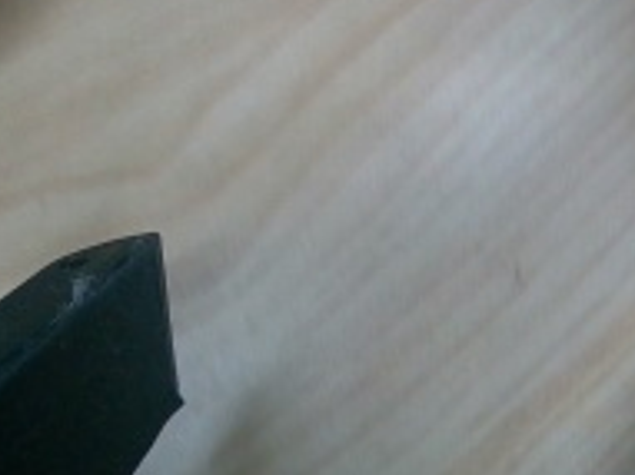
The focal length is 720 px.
sensor-to-surface at (340, 430) distance (inches):
4.3
camera depth of the surface at (217, 293) (inches):
4.8
the surface at (413, 373) depth value (inches):
4.4
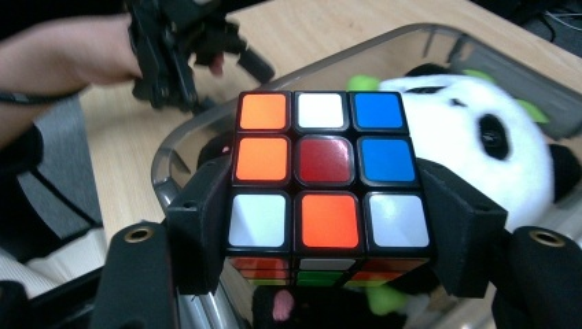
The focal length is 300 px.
sensor-to-surface at (180, 206) distance (inches):
2.6
camera depth of the surface at (295, 51) (inches):
16.9
the surface at (242, 58) depth value (inches):
12.4
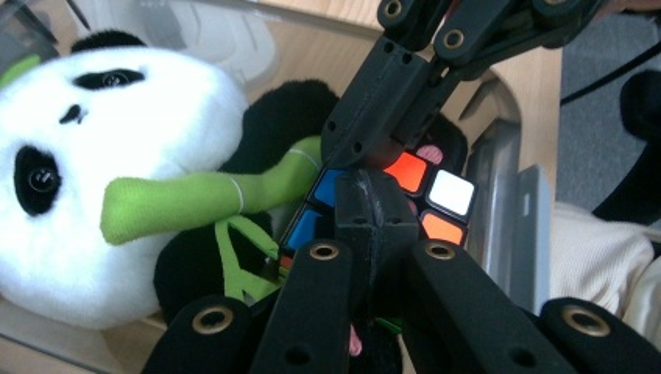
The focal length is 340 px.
sensor-to-surface at (108, 88) distance (inches):
5.5
camera depth of the surface at (240, 242) (inches):
4.5
the surface at (418, 306) depth value (inches):
2.6
